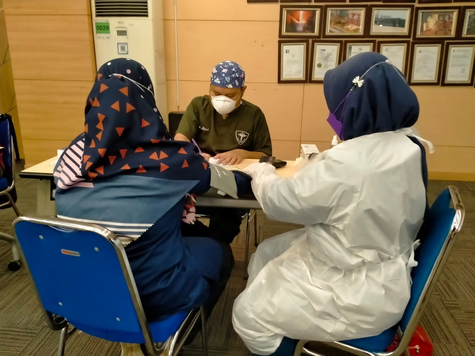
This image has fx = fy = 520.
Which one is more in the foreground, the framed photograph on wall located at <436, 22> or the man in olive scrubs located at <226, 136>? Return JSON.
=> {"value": "man in olive scrubs"}
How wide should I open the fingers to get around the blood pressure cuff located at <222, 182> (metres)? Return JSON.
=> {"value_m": 0.14}
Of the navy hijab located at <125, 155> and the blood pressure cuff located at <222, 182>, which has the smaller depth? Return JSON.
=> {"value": "navy hijab"}
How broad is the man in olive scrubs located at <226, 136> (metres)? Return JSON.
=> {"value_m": 0.47}
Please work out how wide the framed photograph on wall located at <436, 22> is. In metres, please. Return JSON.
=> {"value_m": 0.32}
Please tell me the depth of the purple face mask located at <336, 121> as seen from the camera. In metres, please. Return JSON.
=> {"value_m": 1.64}
